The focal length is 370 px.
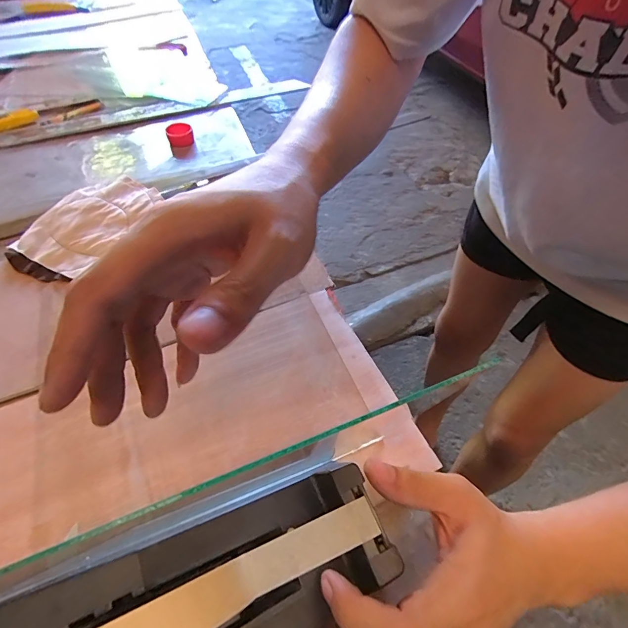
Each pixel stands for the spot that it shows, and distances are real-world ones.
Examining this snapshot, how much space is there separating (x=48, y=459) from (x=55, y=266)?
0.693 feet

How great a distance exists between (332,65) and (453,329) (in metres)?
0.498

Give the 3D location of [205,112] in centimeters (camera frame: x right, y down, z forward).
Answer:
(-18.1, -33.5, 61.0)

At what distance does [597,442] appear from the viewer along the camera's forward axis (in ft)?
3.375

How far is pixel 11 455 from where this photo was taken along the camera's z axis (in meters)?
0.286

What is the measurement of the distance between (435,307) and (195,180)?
1.000m

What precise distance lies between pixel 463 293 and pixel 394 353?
2.022 feet

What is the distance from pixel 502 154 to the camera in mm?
336

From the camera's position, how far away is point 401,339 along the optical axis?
1.252 m

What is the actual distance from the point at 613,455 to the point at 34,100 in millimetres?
1555

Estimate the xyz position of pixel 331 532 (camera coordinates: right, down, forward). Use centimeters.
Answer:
(0.9, 10.8, 18.0)

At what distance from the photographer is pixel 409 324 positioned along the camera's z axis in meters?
1.274

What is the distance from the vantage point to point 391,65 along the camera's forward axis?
0.308m

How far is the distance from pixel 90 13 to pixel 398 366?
128.2 cm

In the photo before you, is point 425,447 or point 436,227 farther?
point 436,227

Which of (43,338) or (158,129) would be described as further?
(158,129)

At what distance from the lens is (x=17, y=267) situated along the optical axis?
1.280 feet

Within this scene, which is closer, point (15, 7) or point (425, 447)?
point (425, 447)

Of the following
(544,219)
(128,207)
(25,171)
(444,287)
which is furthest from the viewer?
(444,287)

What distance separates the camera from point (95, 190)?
0.456m

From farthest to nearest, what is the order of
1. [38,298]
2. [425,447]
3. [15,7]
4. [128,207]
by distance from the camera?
[15,7] > [128,207] > [38,298] > [425,447]

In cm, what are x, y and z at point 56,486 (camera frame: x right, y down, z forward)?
(-18.9, 12.7, 26.8)

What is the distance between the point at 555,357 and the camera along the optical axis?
50.0 centimetres
